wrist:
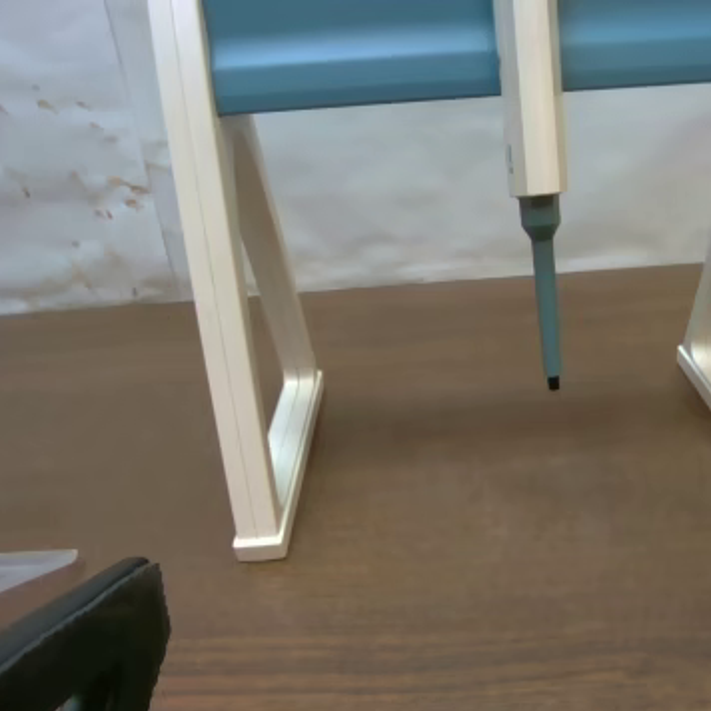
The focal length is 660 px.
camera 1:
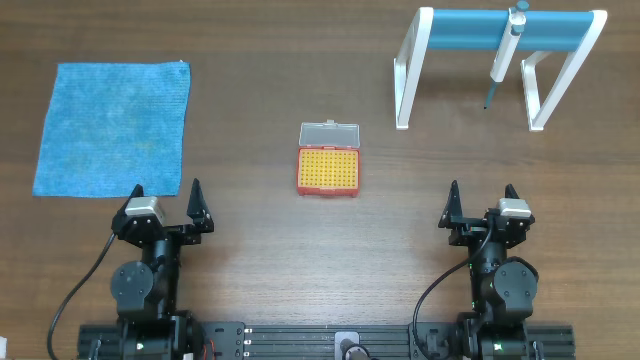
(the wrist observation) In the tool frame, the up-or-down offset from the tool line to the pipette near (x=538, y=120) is 3.7 centimetres up.
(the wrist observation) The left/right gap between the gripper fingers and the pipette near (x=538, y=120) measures 3.0 centimetres to the right.
